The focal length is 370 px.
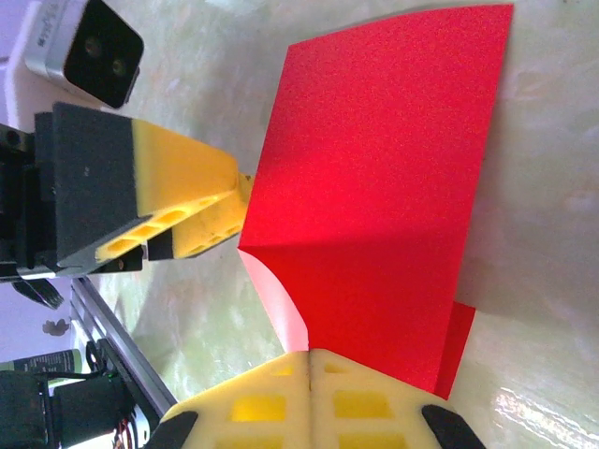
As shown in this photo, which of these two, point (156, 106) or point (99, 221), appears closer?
point (99, 221)

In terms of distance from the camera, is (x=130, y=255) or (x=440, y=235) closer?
(x=440, y=235)

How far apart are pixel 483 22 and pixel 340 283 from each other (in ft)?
0.352

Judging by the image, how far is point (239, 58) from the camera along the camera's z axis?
9.71 inches

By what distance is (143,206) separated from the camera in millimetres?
124

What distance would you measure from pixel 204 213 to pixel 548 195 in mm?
153

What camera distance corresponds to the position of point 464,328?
0.130 meters

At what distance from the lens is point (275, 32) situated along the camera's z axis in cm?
21.7

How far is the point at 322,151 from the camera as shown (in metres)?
0.159

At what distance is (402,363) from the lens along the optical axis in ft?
0.412

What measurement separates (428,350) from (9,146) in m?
0.176

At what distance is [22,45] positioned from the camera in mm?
164

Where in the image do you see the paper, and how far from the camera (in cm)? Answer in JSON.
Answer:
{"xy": [384, 187], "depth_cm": 14.1}

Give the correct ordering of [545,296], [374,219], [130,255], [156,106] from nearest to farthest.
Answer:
[545,296], [374,219], [130,255], [156,106]

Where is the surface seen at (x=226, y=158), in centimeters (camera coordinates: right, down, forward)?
(-3.0, -2.6, 14.3)

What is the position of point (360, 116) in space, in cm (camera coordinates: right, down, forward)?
(2.5, -4.5, 15.2)

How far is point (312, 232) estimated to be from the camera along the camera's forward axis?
0.502ft

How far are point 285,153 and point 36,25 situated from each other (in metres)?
0.128
